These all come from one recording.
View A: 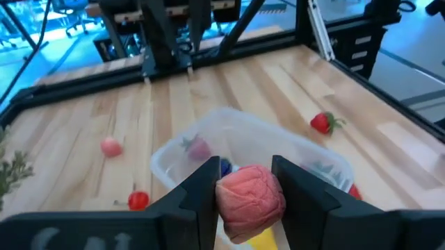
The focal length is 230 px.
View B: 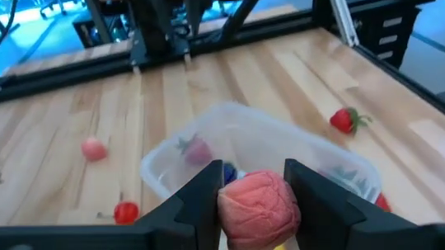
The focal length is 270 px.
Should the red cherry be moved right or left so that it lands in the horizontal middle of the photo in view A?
Right.
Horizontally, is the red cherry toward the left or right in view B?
Left.
